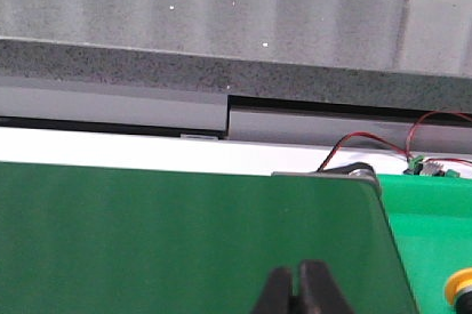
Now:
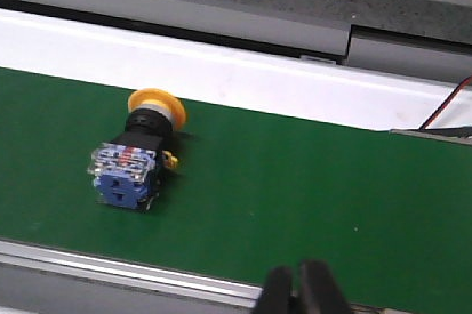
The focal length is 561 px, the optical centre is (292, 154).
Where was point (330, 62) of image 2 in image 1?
[212, 138]
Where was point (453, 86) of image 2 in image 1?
[332, 146]
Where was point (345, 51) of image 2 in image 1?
[226, 126]
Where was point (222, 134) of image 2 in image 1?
[90, 192]
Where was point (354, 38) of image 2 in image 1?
[233, 111]
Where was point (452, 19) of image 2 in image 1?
[321, 82]
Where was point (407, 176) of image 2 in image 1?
[293, 211]
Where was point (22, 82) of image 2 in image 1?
out of view
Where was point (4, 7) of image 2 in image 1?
out of view
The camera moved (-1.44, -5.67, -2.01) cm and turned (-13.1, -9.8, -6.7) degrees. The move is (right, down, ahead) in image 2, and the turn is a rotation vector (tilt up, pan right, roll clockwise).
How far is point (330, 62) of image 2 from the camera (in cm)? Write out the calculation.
In image 1: (212, 138)
Lens distortion: small
With the camera's turn undone = (212, 138) rotated by (13.1, 9.8, 6.7) degrees = (318, 3)
Parallax in y = 3 - 62 = -59 px
Pixels from centre = 3 - 154 = -151 px
Depth = (focal length · move down - pixels from centre · move ahead) / parallax = (561 · (-5.67) - (-151) · (-2.01)) / (-59) = (-3180.87 - 303.51) / (-59) = -3484.38 / (-59) = 59.1 cm
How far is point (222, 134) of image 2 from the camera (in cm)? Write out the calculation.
In image 1: (90, 192)
Lens distortion: small
With the camera's turn undone = (90, 192) rotated by (13.1, 9.8, 6.7) degrees = (196, 46)
Parallax in y = 46 - 134 = -88 px
Pixels from centre = 46 - 154 = -108 px
Depth = (focal length · move down - pixels from centre · move ahead) / parallax = (561 · (-5.67) - (-108) · (-2.01)) / (-88) = (-3180.87 - 217.08) / (-88) = -3397.95 / (-88) = 38.6 cm
